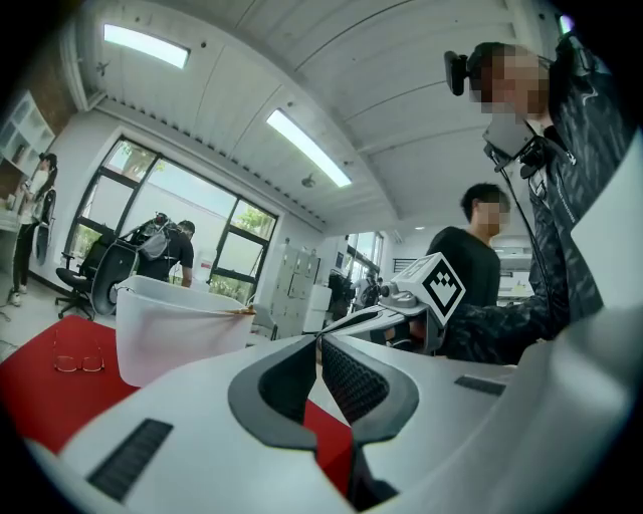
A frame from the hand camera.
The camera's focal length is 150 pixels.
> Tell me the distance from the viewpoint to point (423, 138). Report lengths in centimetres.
Approximately 127.2 centimetres.
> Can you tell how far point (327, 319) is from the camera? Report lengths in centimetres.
Approximately 350.9 centimetres.
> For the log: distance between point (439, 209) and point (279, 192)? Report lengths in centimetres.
Approximately 309.7 centimetres.
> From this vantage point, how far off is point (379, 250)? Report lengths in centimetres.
Approximately 451.9 centimetres.
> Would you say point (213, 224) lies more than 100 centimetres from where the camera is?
Yes.
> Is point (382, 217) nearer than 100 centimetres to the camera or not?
No.
